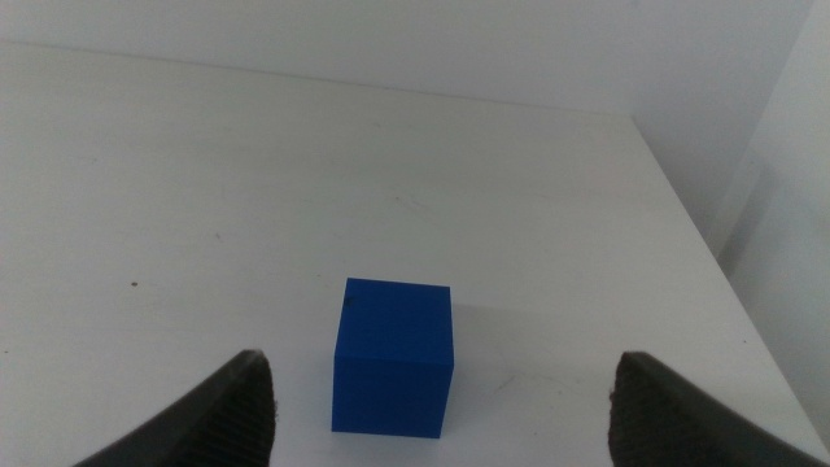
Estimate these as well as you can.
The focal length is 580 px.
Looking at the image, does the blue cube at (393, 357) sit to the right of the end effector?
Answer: No
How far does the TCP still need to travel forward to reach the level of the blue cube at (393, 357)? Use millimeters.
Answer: 106
